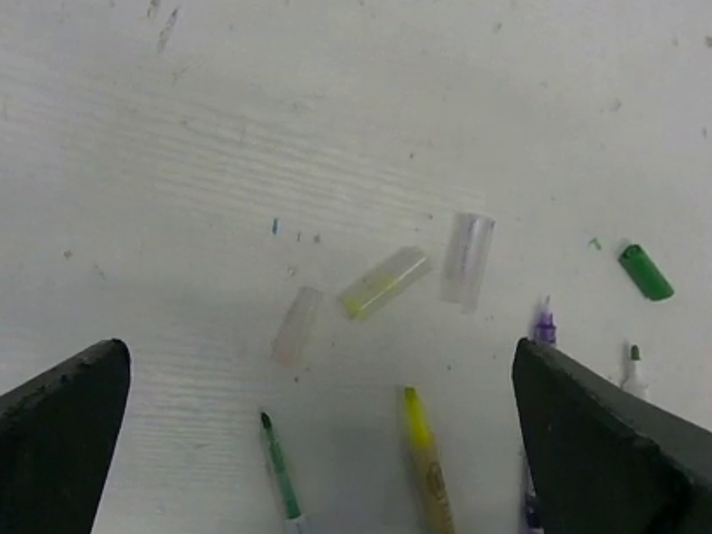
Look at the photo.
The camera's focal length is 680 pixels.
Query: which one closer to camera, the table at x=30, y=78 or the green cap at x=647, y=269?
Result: The table.
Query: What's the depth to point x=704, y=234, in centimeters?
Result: 35.0 centimeters.
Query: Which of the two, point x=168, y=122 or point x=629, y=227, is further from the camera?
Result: Point x=629, y=227.
